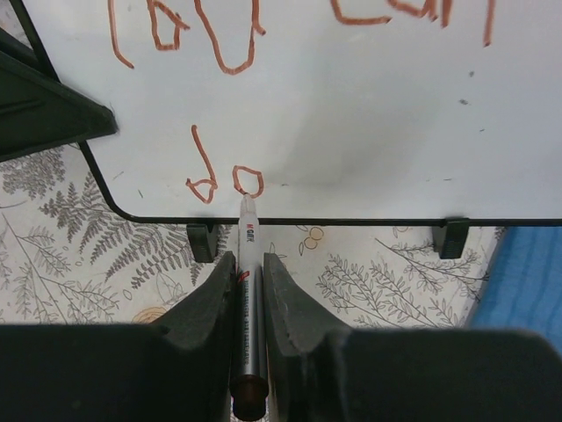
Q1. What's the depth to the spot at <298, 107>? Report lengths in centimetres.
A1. Close to 19.7 centimetres.

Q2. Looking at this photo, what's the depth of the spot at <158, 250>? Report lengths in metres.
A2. It's about 0.274 metres away.

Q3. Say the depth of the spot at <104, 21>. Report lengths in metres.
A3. I'd say 0.172 metres.

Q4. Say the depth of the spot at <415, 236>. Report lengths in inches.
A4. That's 10.5 inches.

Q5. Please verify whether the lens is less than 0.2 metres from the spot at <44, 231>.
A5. no

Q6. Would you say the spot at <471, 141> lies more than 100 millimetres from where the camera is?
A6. yes

